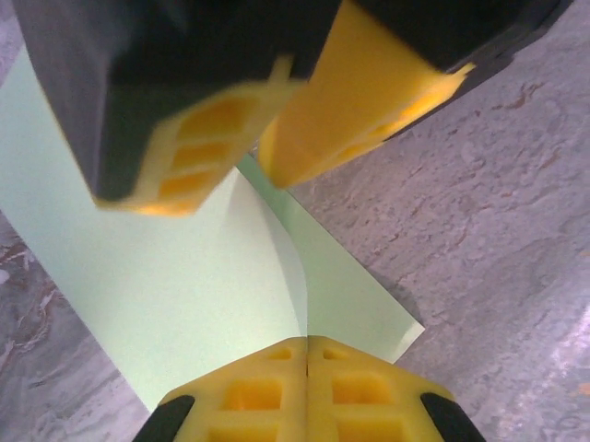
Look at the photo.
**Question:** Looking at this photo, is the spot at (x=300, y=246) farther from the camera than the spot at (x=34, y=312)?
**Answer:** Nope

**Question:** How much distance lies between the spot at (x=34, y=312) and the spot at (x=102, y=424), point to point (centimetres)?
**Answer:** About 6.0 cm

**Question:** How far away does the spot at (x=250, y=243) sit from the point where this was shot (centimetres)?
**Answer:** About 13.6 cm

**Question:** How far does the camera sit from the spot at (x=76, y=422) (centimetres)?
**Answer:** About 15.3 cm

**Question:** Give me the depth of the spot at (x=102, y=424). In centimetres, please.
**Answer:** About 14.9 cm

**Question:** Seen from the camera, which is farther off, the spot at (x=138, y=378) or the spot at (x=543, y=19)?
**Answer:** The spot at (x=138, y=378)

**Question:** Please compute the straight-line distance between the spot at (x=250, y=243) and the spot at (x=76, y=422). In centimetres, please.
**Answer:** About 11.1 cm

**Question:** Give the 3D distance separating the spot at (x=543, y=19) and the spot at (x=300, y=246). In centimetres, please.
**Answer:** About 9.2 cm

